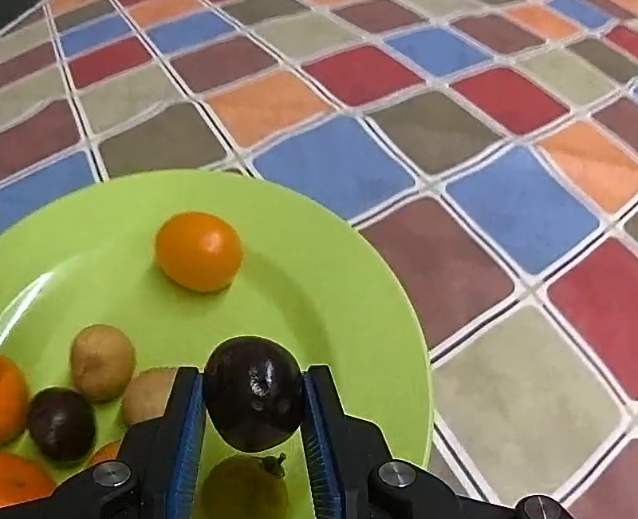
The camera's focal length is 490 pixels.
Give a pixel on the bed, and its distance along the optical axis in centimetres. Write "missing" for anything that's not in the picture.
missing

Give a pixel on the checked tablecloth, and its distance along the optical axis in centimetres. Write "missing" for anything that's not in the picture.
(x=405, y=98), 30.3 centimetres

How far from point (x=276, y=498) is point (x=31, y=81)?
39.2 centimetres

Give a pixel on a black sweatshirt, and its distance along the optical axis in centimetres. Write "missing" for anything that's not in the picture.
missing

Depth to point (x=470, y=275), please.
21.5 centimetres

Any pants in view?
nope

